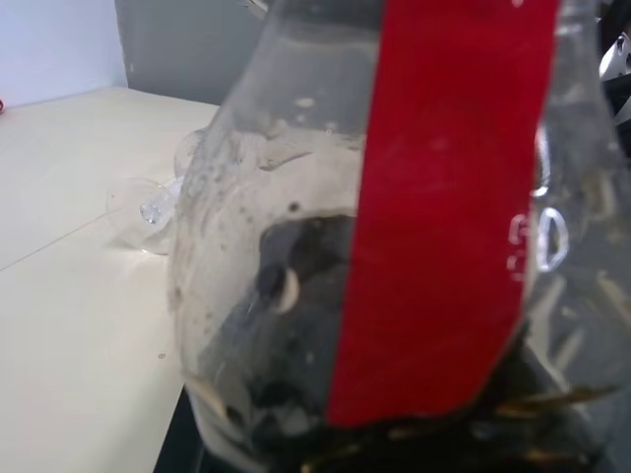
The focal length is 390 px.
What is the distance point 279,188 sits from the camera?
0.135 metres

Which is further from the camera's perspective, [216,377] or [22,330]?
[22,330]

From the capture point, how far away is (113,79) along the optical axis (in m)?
0.876

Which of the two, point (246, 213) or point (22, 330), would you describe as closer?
point (246, 213)

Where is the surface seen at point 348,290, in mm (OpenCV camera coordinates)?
(9, 14, 109)

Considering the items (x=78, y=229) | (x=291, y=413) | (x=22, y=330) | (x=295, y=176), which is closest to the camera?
(x=291, y=413)

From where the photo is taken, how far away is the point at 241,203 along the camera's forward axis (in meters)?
0.138

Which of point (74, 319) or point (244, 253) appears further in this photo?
point (74, 319)

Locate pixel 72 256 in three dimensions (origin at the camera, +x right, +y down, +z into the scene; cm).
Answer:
(-20.7, 1.5, 32.7)

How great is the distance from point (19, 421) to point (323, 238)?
0.686 feet

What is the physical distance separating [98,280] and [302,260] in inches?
10.16

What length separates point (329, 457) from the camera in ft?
0.305

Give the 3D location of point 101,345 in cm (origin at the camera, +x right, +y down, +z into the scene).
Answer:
(-14.1, 7.0, 25.3)

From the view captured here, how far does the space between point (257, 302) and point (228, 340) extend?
0.014 meters

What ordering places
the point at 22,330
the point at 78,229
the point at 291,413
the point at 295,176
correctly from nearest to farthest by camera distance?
the point at 291,413, the point at 295,176, the point at 22,330, the point at 78,229

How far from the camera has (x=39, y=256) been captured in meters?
0.322

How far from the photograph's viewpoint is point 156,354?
0.252 meters

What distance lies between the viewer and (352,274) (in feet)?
0.363

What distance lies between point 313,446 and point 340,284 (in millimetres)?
42

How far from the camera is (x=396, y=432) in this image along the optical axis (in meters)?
0.095

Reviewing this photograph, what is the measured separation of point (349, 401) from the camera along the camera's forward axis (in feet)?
0.323

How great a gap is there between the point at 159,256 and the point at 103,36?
73.4 cm
